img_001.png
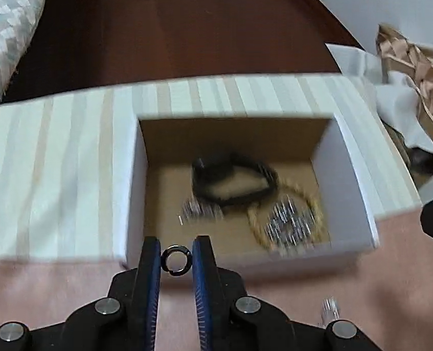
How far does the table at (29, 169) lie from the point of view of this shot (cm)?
29.1
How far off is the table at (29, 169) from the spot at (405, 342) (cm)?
42.1
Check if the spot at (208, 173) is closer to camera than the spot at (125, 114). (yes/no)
yes
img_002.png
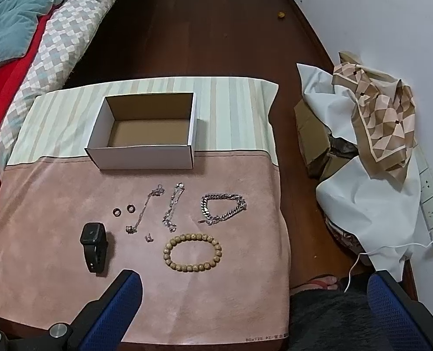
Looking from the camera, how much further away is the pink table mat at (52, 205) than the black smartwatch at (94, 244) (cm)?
7.7
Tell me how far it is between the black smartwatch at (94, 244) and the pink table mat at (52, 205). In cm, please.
15.8
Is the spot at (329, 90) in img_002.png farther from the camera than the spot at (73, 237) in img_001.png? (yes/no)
yes
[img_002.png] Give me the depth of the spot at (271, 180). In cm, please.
46.1
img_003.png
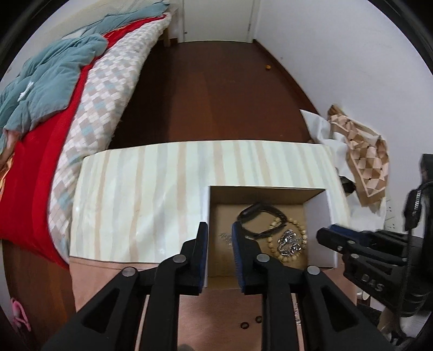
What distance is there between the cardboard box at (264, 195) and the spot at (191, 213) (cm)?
11.2
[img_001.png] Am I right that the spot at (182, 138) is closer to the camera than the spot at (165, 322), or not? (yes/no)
no
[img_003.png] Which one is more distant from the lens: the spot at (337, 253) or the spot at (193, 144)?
spot at (193, 144)
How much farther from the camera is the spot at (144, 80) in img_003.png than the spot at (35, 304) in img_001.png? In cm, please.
84.4
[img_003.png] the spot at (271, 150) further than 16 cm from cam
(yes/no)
yes
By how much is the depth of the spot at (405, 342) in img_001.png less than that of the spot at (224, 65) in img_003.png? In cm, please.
98.1
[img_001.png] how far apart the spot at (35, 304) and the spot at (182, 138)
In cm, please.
19.9
